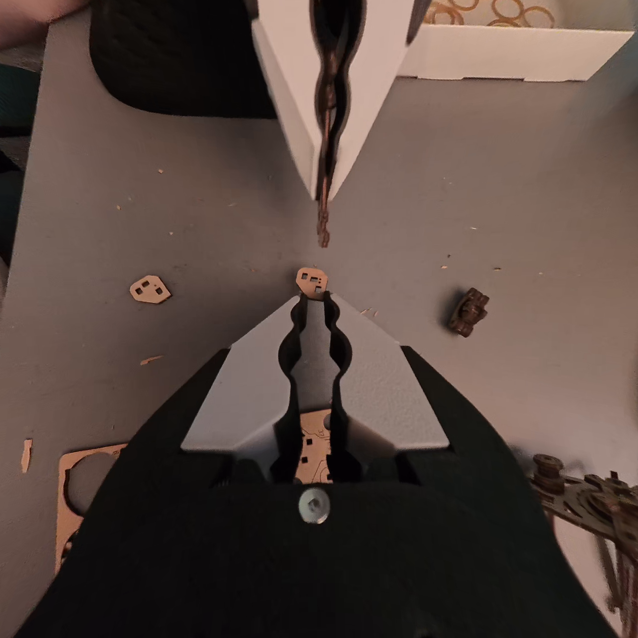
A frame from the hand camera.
- how far is the spot at 8,352 from the small tan plate near 311,280 in real life
In meters, please. No need to be exact. Digits only.
= 0.18
- Is the small tan plate near 311,280 nearer to the camera than the spot at 329,587, or the other way round?
= spot at 329,587
- How far into the scene is the spot at 203,257, counting from the camera in meters? No need to be exact. Digits only.
= 0.17
